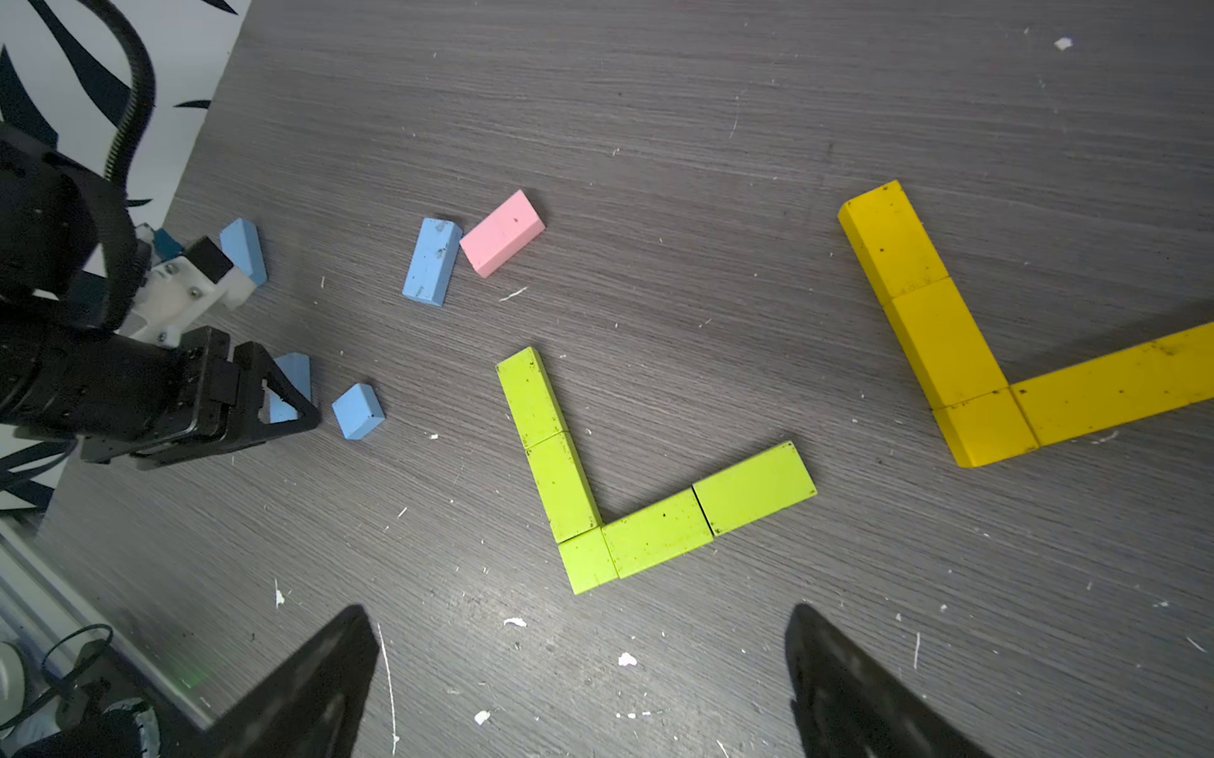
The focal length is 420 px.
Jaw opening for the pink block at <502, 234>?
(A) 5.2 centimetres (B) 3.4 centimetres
(B)
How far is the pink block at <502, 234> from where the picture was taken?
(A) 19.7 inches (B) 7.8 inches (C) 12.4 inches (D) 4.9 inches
(C)
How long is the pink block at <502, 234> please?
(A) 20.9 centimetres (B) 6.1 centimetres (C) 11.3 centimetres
(B)
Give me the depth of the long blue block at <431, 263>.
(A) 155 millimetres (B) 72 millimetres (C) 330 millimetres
(C)
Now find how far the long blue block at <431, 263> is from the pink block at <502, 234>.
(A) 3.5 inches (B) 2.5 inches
(B)
